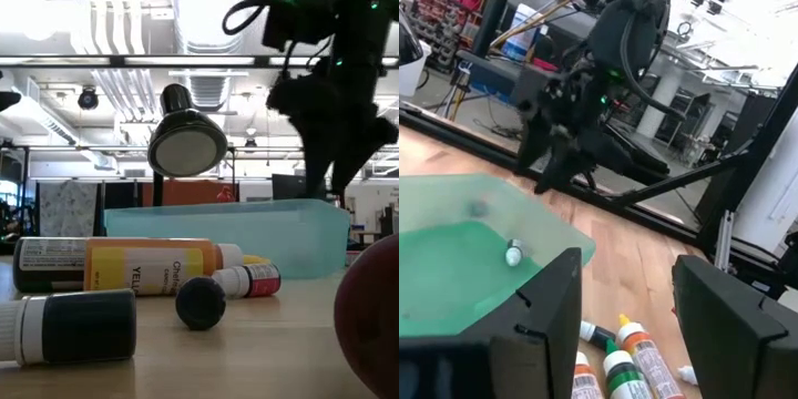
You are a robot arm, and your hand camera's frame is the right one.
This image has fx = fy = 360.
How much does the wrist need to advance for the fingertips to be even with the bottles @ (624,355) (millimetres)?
152 millimetres
